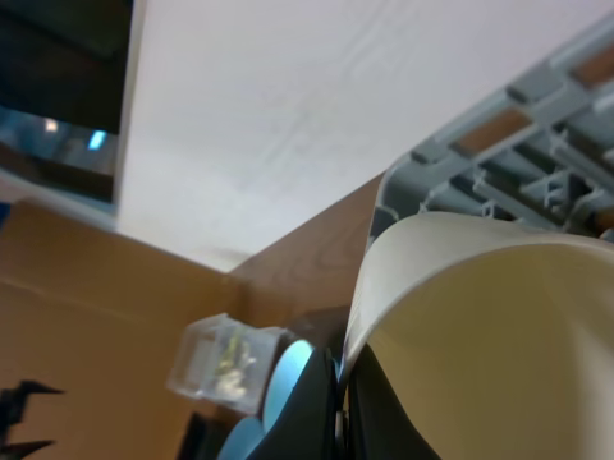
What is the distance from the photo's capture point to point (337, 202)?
2.336ft

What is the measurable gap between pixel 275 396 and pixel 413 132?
371mm

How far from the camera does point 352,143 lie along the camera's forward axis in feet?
1.834

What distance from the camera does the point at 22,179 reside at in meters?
1.202

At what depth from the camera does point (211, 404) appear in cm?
90.0

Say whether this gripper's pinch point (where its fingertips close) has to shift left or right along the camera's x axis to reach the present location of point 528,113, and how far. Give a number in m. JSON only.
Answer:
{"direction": "right", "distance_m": 0.137}

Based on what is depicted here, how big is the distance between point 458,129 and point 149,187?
755mm

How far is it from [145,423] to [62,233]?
577mm

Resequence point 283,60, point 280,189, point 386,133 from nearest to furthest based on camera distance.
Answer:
point 283,60, point 386,133, point 280,189

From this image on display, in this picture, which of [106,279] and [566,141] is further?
[106,279]

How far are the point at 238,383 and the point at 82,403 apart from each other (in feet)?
2.038

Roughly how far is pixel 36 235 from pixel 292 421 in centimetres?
134.3

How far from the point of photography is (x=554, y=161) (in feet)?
0.933

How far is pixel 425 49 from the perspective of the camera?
39.3 cm

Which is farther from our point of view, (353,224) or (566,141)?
(353,224)

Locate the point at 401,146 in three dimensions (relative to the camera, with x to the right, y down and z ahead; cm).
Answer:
(12.3, -10.9, 53.2)

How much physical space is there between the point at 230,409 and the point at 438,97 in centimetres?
64.6

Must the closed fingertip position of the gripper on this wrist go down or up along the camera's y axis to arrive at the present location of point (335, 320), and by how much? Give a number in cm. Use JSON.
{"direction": "down", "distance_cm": 8.3}

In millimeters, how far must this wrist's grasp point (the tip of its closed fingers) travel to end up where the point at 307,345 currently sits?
412

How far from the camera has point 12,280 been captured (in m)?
1.130

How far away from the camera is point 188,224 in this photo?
1036 mm

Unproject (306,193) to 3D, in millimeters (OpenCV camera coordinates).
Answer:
(0, -63, 720)

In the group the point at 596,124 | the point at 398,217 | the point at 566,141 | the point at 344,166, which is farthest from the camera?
the point at 344,166

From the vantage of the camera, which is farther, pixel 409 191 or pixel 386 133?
pixel 386 133

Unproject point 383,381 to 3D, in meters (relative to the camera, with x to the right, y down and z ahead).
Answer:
(0.014, 0.027, 0.073)

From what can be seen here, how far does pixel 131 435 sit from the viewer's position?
3.663 ft

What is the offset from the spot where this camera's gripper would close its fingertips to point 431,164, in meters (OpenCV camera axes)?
(0.095, -0.087, 0.233)
